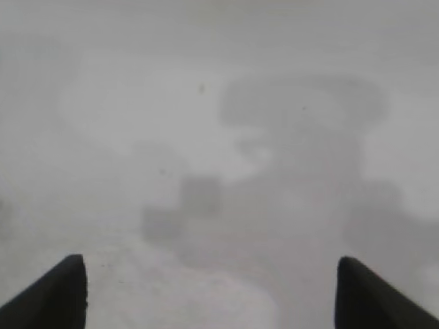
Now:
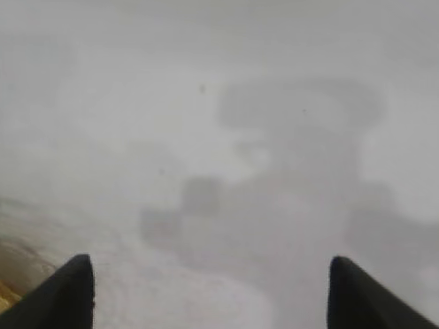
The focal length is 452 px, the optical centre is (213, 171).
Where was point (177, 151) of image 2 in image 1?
[176, 150]
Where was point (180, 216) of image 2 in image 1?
[181, 215]
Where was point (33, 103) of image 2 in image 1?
[30, 103]
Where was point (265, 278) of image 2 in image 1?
[267, 276]
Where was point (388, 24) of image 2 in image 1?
[388, 18]
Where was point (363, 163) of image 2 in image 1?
[365, 159]
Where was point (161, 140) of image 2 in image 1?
[160, 138]
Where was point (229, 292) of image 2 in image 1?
[231, 291]
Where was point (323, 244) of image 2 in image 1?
[325, 242]
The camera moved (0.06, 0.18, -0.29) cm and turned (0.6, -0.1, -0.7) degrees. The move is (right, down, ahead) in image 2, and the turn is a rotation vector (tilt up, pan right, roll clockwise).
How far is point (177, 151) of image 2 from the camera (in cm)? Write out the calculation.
Match in image 1: (176, 150)
Lens distortion: small
With the camera's turn undone = (176, 150) rotated by (-0.6, 0.1, 0.7) degrees = (177, 154)
Parallax in y = 154 - 151 = 3 px, too small to triangulate
Depth ≈ 27.4 cm
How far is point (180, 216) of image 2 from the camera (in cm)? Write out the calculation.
Match in image 1: (181, 215)
Lens distortion: small
With the camera's turn undone = (181, 215) rotated by (-0.6, 0.1, 0.7) degrees = (181, 219)
Parallax in y = 219 - 216 = 3 px, too small to triangulate
Depth ≈ 27.4 cm
